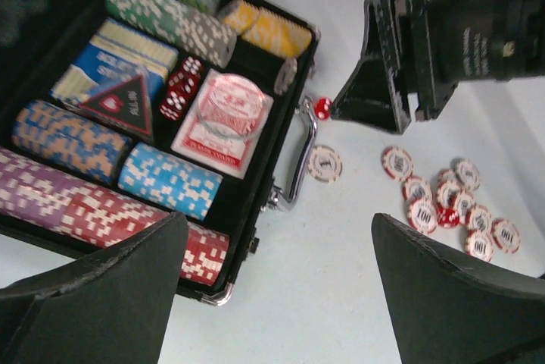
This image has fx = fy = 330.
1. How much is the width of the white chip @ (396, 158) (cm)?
4.0 cm
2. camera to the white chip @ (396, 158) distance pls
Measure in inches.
14.6 in
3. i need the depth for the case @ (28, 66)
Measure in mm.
239 mm
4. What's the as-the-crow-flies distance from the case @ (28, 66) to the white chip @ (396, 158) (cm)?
35.0 cm
